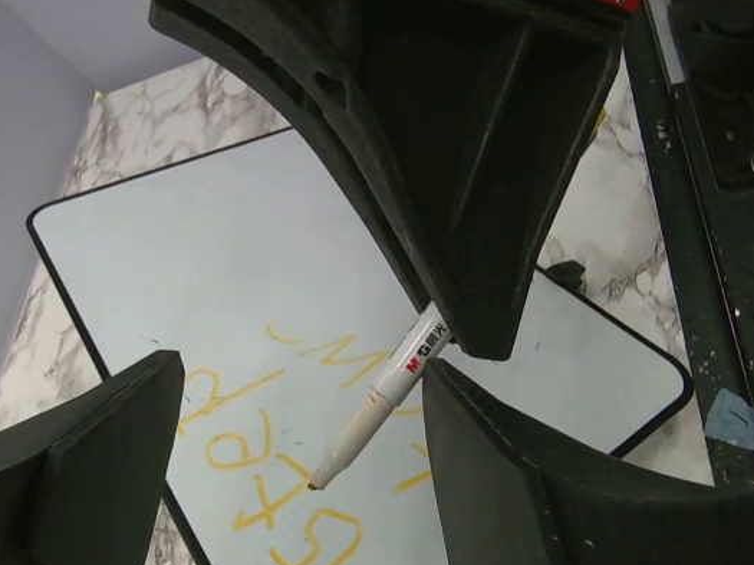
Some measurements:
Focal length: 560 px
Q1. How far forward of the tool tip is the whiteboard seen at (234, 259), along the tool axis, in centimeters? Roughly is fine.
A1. ~21 cm

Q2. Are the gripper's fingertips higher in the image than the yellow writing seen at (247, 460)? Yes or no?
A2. Yes

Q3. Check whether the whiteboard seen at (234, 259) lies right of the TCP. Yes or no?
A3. No

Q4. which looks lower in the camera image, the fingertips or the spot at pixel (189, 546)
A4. The spot at pixel (189, 546)

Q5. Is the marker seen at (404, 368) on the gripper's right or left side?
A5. Right

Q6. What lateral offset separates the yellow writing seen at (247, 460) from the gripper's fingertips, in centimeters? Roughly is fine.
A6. Left by 3 cm

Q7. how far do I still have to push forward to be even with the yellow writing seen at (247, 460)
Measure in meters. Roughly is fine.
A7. ~0.05 m

